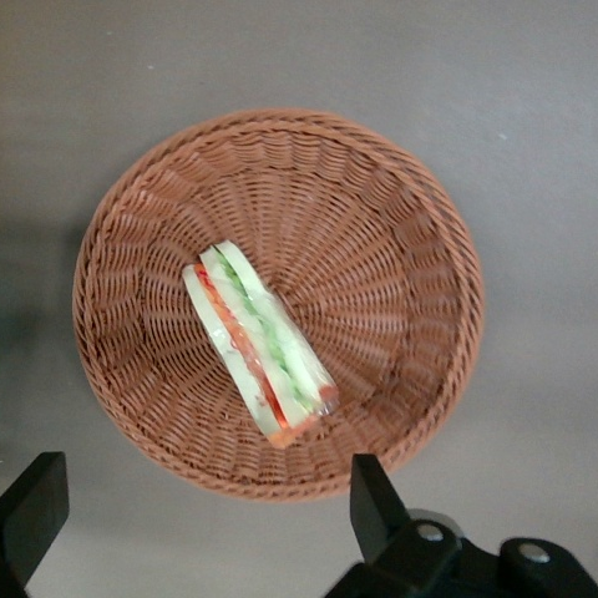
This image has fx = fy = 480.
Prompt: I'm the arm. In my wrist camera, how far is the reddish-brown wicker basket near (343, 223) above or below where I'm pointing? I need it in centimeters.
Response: Move 8 centimeters up.

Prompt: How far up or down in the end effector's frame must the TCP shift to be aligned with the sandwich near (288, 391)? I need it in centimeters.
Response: The gripper should go 2 centimeters down.

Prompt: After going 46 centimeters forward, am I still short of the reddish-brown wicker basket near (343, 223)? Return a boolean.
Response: False

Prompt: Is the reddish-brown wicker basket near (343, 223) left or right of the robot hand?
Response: My answer: right.

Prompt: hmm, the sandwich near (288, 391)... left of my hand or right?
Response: My answer: right.

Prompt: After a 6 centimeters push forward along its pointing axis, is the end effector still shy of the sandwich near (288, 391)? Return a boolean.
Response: True

